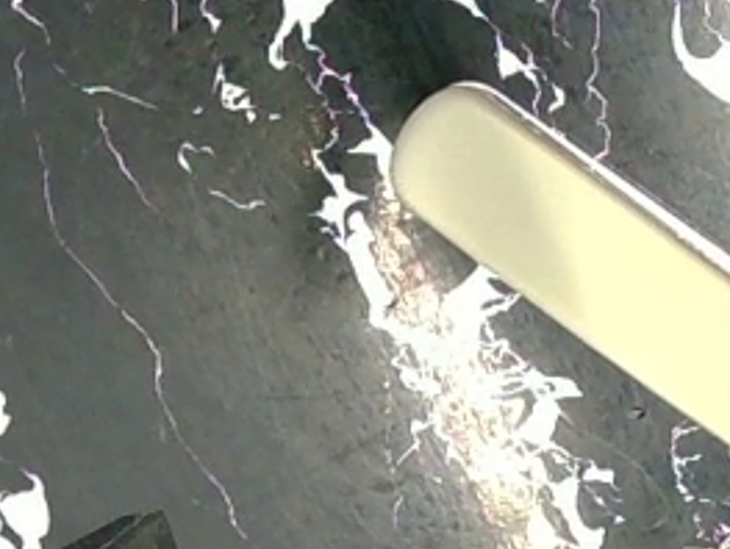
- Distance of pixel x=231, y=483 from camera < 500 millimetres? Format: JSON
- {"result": true}
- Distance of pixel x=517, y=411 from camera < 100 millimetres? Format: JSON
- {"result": false}
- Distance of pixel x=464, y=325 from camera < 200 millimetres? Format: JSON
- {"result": false}
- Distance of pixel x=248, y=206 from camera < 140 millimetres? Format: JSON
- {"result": false}
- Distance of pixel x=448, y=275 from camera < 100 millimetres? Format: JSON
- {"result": false}
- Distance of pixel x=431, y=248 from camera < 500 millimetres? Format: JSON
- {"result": true}
